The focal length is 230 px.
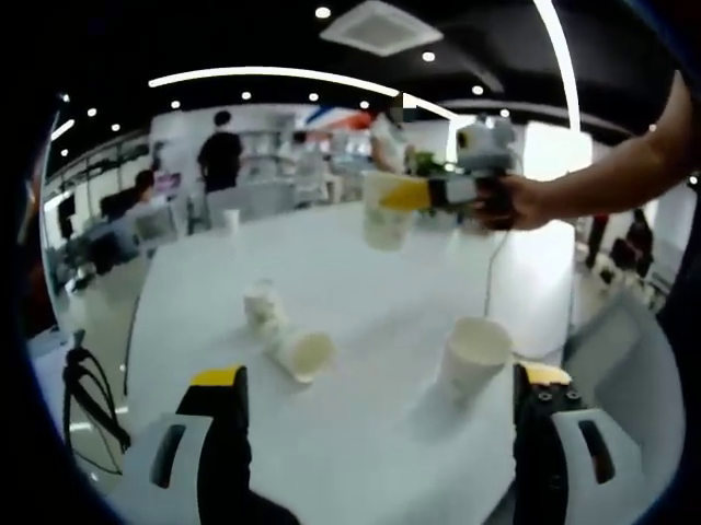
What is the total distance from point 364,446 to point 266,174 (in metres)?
5.12

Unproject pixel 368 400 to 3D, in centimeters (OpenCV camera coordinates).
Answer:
(-0.6, 15.8, 24.7)

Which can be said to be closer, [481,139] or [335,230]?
[481,139]

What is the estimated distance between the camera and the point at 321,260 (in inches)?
23.41

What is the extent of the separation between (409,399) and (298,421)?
13.4 centimetres

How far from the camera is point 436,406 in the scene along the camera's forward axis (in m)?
0.24

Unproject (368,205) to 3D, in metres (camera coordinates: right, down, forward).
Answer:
(-0.006, -0.069, 0.247)

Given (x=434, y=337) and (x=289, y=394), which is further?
(x=434, y=337)

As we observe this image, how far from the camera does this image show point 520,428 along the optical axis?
0.06 m

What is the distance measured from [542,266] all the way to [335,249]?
671 millimetres

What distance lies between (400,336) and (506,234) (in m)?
0.81

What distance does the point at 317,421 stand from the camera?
21.5cm

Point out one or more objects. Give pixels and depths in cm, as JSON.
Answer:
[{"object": "white counter", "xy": [362, 295], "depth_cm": 45.5}, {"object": "upright cup", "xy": [471, 358], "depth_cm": 19.8}]

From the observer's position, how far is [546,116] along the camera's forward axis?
10.209ft

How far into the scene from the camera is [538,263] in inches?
25.56

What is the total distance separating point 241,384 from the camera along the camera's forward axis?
0.09 metres

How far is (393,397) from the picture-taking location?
253 mm
